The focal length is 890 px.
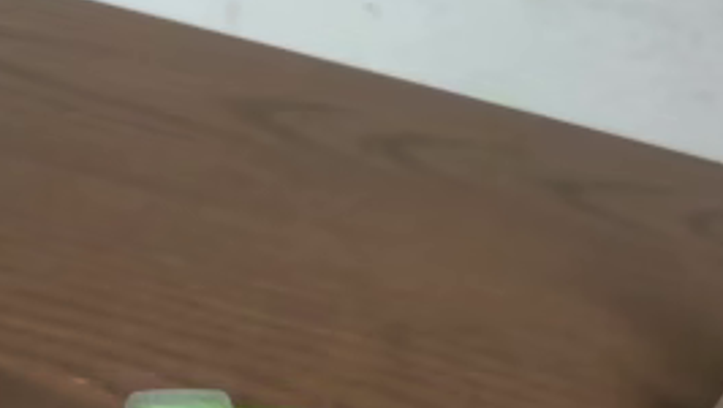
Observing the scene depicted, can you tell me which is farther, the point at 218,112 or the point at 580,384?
the point at 218,112

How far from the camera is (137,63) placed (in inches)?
21.36

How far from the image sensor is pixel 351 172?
501mm

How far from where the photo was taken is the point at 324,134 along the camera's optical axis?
531 mm

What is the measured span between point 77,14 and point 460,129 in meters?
0.258

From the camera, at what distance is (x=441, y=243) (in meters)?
0.463

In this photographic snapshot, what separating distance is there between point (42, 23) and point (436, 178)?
0.264 meters

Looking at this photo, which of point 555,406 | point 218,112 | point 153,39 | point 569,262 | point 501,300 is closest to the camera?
point 555,406

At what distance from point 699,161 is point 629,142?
2.20 inches

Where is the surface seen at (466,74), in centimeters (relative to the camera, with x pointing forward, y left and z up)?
(62.2, -7.3, 8.9)

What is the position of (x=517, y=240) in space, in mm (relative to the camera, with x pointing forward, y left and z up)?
(485, -86, -21)

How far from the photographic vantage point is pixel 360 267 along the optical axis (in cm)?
42.8

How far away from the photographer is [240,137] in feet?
1.648

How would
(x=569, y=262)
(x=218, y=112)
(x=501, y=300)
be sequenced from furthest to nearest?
(x=218, y=112), (x=569, y=262), (x=501, y=300)

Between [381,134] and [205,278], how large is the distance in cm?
19.4

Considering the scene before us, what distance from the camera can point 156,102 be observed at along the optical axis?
1.674ft

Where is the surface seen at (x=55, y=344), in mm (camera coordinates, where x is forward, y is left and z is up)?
(336, 116, -53)

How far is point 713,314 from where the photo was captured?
0.473 metres

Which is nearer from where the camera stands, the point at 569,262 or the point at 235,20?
the point at 569,262

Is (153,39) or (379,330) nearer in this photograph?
(379,330)

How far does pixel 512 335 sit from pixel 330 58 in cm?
27.9

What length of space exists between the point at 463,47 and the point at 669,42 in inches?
5.55

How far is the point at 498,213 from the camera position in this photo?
0.505 m
